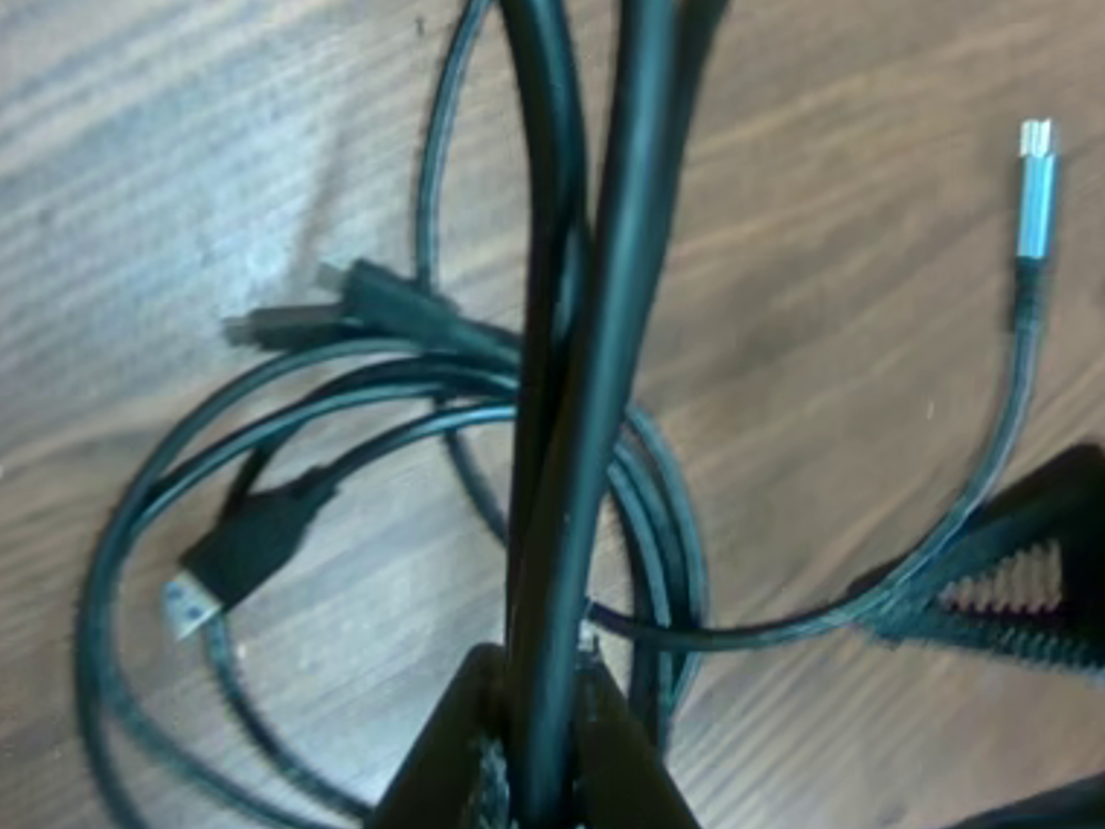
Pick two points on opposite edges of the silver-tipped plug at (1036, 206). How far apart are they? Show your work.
Real size ≈ 6.6 cm
Edge pixels: (1035, 260), (1040, 120)
Size in pixels = √((1040 - 1035)² + (260 - 120)²) = 140 px
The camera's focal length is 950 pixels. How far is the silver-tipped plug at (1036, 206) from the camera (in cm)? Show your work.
Depth = focal length · real size / size in pixels = 950 · 6.6 / 140 = 44.8 cm
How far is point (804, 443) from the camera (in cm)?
37.6
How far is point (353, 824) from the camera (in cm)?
30.2
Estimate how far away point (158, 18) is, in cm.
29.2
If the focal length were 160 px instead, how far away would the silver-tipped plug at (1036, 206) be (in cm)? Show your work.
Depth = focal length · real size / size in pixels = 160 · 6.6 / 140 = 7.5 cm
